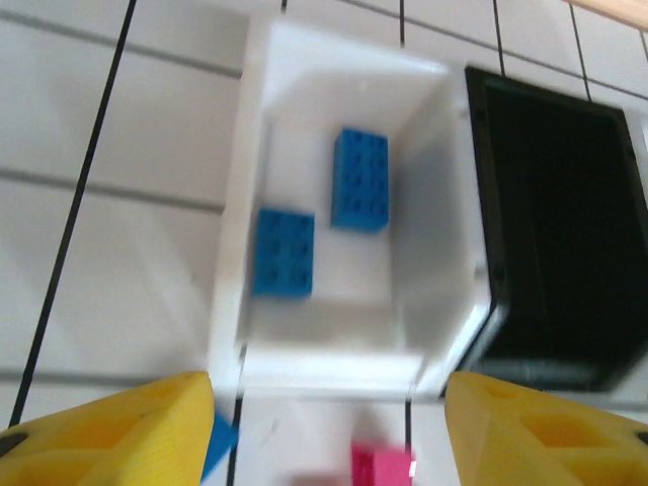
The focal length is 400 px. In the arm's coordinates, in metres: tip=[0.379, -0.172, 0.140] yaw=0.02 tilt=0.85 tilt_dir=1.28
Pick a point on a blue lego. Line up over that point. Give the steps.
Blue lego: at (285, 232)
Going straight down, the gripper lands at: (254, 388)
Error right in the picture ~ 0.015 m
Error up in the picture ~ 0.083 m
Picture right, in the arm's axes = (cos(yaw), sin(yaw)) = (cos(0.02), sin(0.02)) = (1.000, 0.020)
Picture up, in the arm's axes = (-sin(yaw), cos(yaw)) = (-0.020, 1.000)
Move = error right * picture right + error up * picture up = 0.015 * (1.000, 0.020) + 0.083 * (-0.020, 1.000) = (0.013, 0.083) m
Target = tip + move = (0.379, -0.172) + (0.013, 0.083) = (0.392, -0.089) m
Length of the move = sqrt(0.013**2 + 0.083**2) = 0.084 m
Lined up before the move (within 0.02 m)? 0.084 >= 0.02, so no
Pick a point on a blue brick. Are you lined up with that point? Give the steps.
Blue brick: at (360, 164)
Going straight down, the gripper lands at: (254, 388)
Error right in the picture ~ 0.062 m
Error up in the picture ~ 0.134 m
Picture right, in the arm's axes = (cos(yaw), sin(yaw)) = (cos(0.02), sin(0.02)) = (1.000, 0.020)
Picture up, in the arm's axes = (-sin(yaw), cos(yaw)) = (-0.020, 1.000)
Move = error right * picture right + error up * picture up = 0.062 * (1.000, 0.020) + 0.134 * (-0.020, 1.000) = (0.059, 0.135) m
Target = tip + move = (0.379, -0.172) + (0.059, 0.135) = (0.438, -0.037) m
Length of the move = sqrt(0.059**2 + 0.135**2) = 0.147 m
Lined up (within 0.02 m)? 0.147 >= 0.02, so no
